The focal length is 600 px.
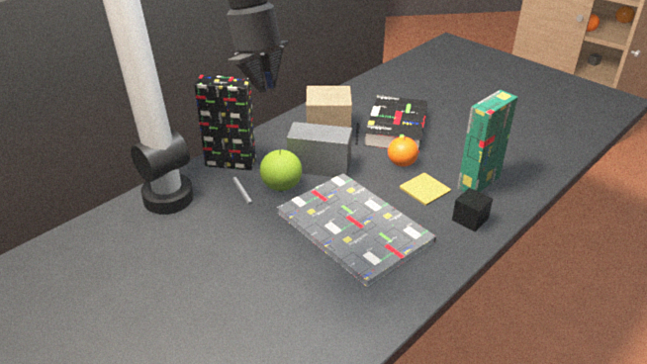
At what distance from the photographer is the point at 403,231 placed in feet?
3.424

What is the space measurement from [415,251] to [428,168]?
0.845 feet

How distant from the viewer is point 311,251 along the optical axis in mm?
1024

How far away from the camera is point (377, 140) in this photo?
1.275 metres

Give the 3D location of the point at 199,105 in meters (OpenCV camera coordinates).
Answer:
(-0.236, -0.146, 1.133)

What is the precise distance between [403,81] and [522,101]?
29.8cm

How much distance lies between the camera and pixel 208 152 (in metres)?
1.198

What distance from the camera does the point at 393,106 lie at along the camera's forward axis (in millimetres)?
1359

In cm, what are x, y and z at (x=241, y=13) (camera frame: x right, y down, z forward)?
(-9.4, -19.5, 68.5)

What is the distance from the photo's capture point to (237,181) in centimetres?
116.8

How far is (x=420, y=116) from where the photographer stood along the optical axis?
1.324 metres

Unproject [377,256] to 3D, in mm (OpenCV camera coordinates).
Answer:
(90, 124, 994)

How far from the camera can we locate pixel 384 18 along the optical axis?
1.929 metres

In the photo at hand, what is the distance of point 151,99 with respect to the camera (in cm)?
98.9

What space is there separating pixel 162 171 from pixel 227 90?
7.56 inches

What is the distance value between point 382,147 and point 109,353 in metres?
0.683

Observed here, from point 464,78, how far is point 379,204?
23.46 inches
